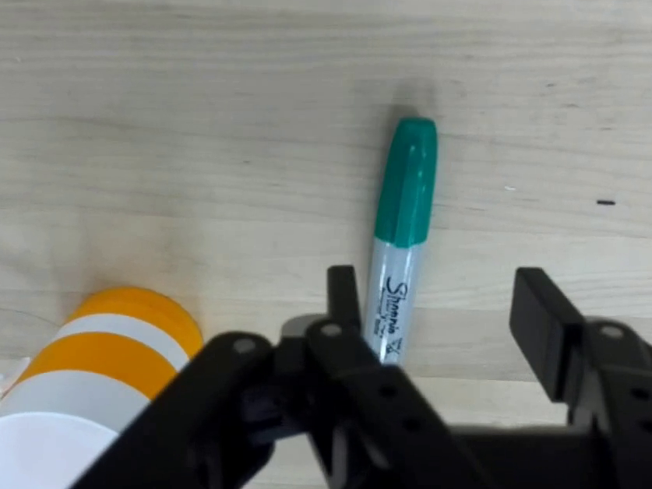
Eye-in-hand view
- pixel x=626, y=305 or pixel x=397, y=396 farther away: Pixel x=626, y=305
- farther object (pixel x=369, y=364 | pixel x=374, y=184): Pixel x=374, y=184
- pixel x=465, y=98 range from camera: 22.3 centimeters
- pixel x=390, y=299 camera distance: 25.4 centimeters
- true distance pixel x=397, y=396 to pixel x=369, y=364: 1.7 centimeters
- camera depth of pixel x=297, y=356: 12.3 centimeters
